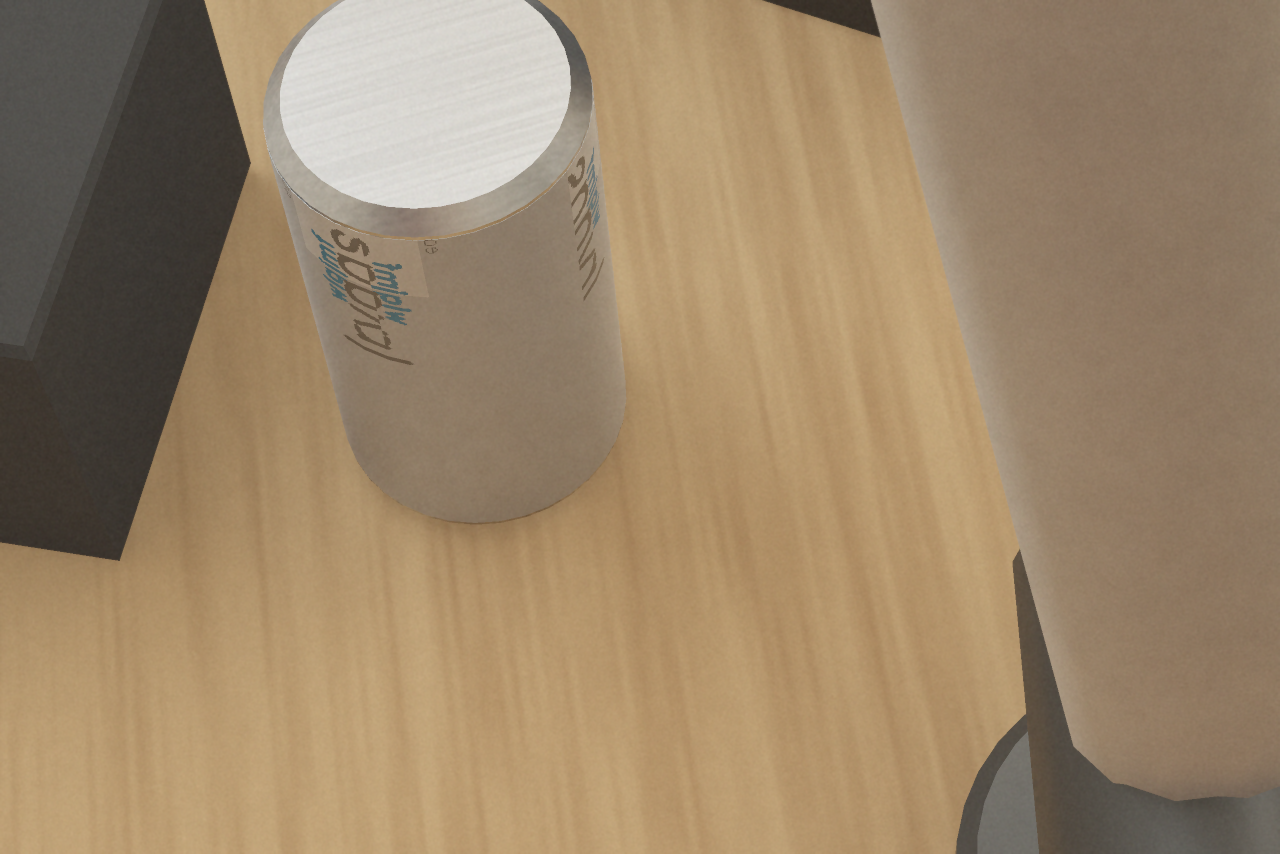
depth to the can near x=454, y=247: 56.1 centimetres
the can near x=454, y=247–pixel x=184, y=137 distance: 12.4 centimetres
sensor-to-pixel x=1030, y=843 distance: 57.5 centimetres
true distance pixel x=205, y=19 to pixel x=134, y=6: 3.6 centimetres
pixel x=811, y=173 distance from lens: 70.5 centimetres
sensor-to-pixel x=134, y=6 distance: 62.9 centimetres
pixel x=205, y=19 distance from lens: 66.3 centimetres
